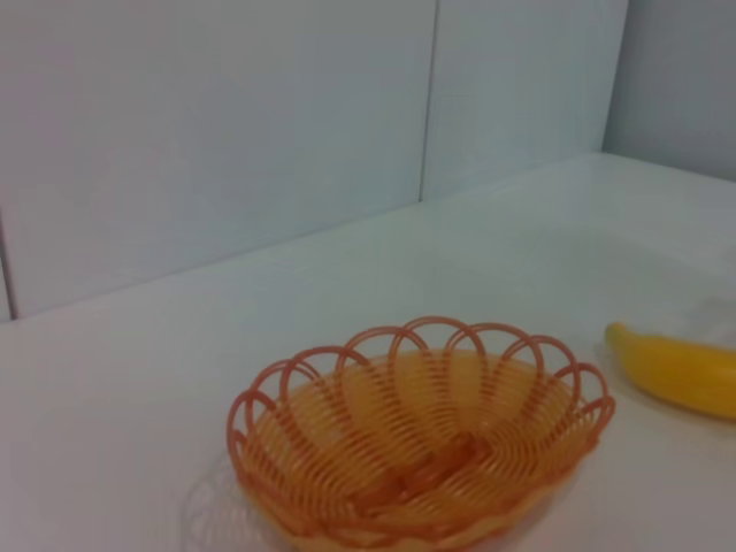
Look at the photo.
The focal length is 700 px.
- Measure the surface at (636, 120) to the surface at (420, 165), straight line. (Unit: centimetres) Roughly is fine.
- ~37cm
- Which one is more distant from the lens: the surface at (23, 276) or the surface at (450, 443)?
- the surface at (23, 276)
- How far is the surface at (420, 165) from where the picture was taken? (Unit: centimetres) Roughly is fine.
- ~66cm
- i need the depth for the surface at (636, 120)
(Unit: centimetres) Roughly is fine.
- ~87cm
